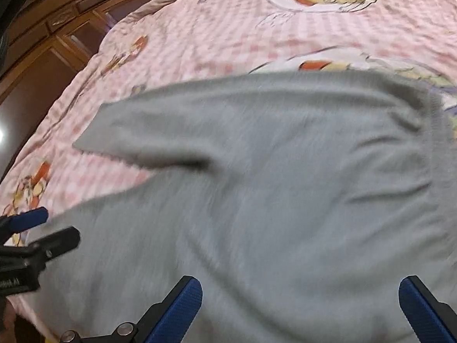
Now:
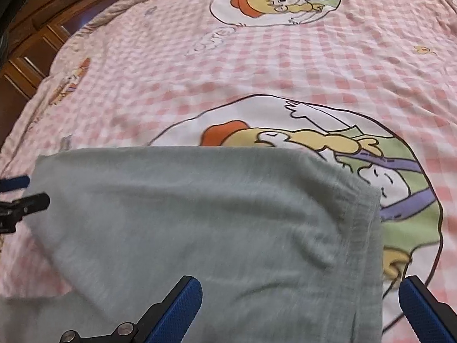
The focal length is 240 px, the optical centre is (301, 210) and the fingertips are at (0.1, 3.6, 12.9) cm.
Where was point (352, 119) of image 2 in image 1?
[410, 65]
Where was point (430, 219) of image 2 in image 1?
out of view
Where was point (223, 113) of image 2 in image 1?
[312, 57]
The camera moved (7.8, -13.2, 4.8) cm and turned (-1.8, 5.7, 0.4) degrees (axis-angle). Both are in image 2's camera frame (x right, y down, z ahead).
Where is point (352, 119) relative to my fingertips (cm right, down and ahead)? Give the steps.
Match in image 1: (410, 65)
Lens distortion: too large to triangulate
Depth by eye ≈ 25.0 cm
Right of the camera ≈ 5.7 cm
Down from the camera ≈ -10.0 cm
Offset = (right, down, depth) − fingertips = (5.7, -10.0, 25.0) − (0.1, 3.6, 12.9) = (5.6, -13.6, 12.1) cm
If I closed now, would that point be between the fingertips? no
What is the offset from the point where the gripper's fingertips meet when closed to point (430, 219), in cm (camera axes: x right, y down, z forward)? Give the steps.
Match in image 1: out of view, so can't triangulate
Depth by eye ≈ 19.3 cm
Right of the camera ≈ 11.5 cm
Down from the camera ≈ 0.9 cm
Offset = (right, down, depth) − fingertips = (11.5, 0.9, 19.3) − (0.1, 3.6, 12.9) = (11.4, -2.7, 6.4) cm
If I closed now, would that point be between the fingertips? no
